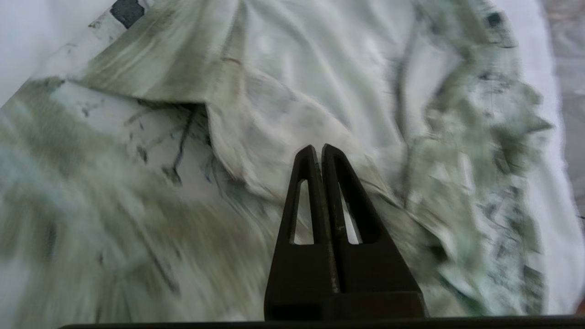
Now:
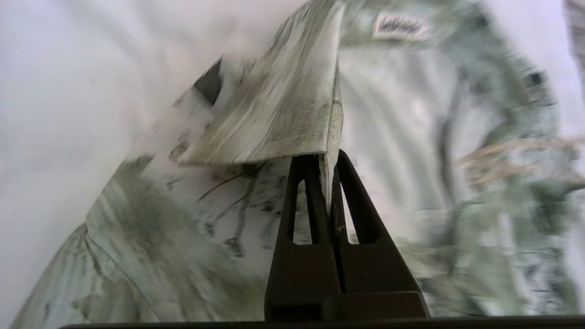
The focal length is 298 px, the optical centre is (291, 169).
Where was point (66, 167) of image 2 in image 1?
out of view
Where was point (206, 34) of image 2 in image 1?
out of view
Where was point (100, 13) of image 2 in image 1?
out of view
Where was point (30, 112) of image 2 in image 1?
out of view
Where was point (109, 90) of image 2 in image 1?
out of view
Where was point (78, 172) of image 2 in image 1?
out of view
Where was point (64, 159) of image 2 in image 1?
out of view
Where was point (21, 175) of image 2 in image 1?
out of view
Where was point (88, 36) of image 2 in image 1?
out of view
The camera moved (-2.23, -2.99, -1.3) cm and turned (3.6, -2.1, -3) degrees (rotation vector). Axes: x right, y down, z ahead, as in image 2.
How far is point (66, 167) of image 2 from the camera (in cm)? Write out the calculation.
Match in image 1: out of view, so can't triangulate
Estimated depth ≈ 14.4 cm
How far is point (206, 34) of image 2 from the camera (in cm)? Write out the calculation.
Match in image 1: out of view, so can't triangulate
Estimated depth ≈ 15.0 cm
